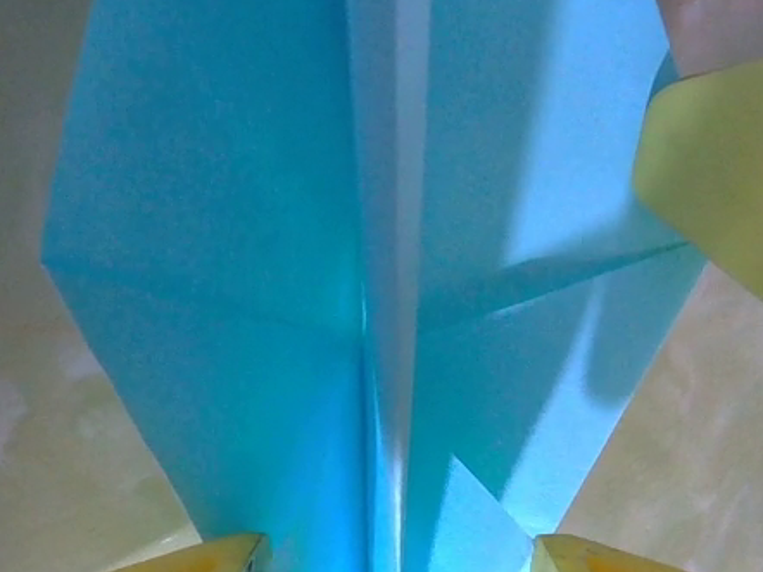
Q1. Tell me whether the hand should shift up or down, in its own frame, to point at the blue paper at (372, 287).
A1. up

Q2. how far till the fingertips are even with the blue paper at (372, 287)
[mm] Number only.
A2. 29

